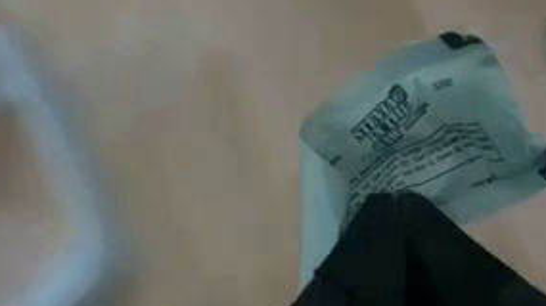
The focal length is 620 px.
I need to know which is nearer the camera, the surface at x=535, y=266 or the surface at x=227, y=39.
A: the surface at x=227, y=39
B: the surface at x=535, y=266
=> B
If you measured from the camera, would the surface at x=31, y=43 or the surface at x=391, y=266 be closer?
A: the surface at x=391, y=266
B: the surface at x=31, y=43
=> A
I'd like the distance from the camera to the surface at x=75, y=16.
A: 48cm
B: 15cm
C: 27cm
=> A
